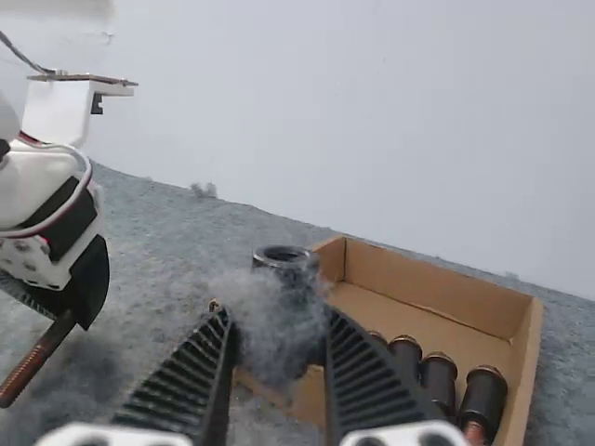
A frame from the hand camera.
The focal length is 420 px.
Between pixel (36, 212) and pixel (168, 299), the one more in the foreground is pixel (36, 212).
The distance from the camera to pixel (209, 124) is 50.0 centimetres.
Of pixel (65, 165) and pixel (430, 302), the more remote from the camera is pixel (430, 302).
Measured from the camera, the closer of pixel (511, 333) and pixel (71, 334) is pixel (71, 334).
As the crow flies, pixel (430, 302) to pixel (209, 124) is 33.3 centimetres.
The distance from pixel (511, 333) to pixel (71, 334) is 27.6 centimetres.
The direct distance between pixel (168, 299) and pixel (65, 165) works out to 13.0 centimetres.
